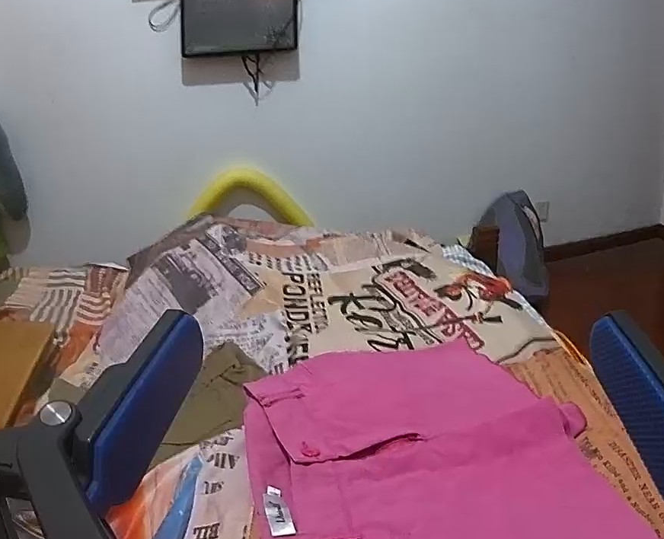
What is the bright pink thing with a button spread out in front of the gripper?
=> It is a pink garment, which looks like a pair of pants.
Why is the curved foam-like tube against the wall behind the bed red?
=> The curved tube behind the bed is actually yellow, not red.
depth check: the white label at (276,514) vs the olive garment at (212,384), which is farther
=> The olive garment
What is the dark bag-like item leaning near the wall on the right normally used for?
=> It looks like a backpack, which is normally used for carrying belongings.
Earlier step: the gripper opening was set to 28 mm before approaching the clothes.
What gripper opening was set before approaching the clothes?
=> The gripper opening was set to 28 mm.
